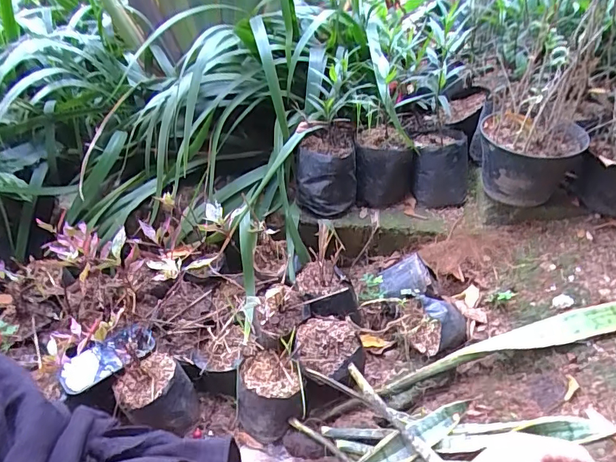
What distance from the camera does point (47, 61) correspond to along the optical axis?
1.069 metres

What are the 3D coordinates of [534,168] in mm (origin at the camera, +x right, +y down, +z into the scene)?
(390, -108, 769)

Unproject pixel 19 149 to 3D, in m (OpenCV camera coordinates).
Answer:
(-0.650, -0.183, 1.005)

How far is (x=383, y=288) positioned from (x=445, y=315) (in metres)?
0.133

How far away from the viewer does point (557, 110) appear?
780mm

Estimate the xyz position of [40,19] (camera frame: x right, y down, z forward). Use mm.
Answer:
(-760, -602, 1267)

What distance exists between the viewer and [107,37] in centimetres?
114.0

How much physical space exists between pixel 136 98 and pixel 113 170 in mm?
197

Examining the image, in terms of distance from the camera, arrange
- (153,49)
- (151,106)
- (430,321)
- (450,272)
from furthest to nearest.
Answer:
(153,49) > (151,106) > (450,272) > (430,321)

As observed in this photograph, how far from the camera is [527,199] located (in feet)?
2.731

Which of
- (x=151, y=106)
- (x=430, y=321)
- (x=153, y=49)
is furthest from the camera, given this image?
(x=153, y=49)

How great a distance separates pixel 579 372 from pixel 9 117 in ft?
4.004

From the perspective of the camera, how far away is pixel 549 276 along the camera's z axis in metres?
0.785

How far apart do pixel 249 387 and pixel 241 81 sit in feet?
1.987

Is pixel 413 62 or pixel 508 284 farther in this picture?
pixel 413 62

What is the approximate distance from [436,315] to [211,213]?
0.434m

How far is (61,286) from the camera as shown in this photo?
0.919 m

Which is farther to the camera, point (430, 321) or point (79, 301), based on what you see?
point (79, 301)

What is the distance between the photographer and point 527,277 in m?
0.796

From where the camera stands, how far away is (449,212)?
37.55 inches

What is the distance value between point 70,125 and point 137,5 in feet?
1.115

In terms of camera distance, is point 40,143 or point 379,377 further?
point 40,143

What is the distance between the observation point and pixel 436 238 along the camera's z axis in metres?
0.905
